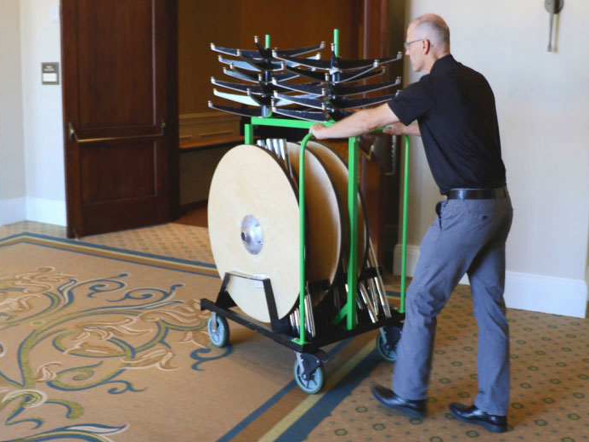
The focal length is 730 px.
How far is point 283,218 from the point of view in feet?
11.1

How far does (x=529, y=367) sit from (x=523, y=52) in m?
1.98

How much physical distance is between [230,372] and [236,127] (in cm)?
632

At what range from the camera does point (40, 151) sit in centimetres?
695

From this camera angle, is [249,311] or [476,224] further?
[249,311]

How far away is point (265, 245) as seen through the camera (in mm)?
3512

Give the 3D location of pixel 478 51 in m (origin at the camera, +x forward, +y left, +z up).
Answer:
(4.59, -1.18, 1.09)

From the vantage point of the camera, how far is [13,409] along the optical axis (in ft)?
10.5

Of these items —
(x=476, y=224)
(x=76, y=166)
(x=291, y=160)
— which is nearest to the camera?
(x=476, y=224)

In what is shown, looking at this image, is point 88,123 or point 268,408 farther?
point 88,123

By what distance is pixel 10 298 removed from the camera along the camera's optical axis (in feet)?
15.6

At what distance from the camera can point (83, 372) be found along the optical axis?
3595 millimetres

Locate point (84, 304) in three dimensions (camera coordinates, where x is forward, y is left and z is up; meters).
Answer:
(4.62, 1.31, -0.52)

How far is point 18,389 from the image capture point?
3.40m

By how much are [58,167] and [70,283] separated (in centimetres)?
210

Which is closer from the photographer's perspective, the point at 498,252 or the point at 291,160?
the point at 498,252

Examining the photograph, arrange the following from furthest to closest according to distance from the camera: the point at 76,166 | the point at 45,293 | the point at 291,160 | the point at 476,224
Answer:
the point at 76,166
the point at 45,293
the point at 291,160
the point at 476,224

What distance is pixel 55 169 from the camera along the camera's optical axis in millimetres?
6878

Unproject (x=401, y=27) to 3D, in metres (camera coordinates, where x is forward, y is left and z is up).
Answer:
(5.09, -0.76, 1.37)

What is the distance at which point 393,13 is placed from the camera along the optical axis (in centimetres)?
498

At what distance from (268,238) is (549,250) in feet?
6.68

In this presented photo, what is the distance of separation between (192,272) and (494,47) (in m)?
2.62

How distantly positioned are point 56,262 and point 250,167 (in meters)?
2.70
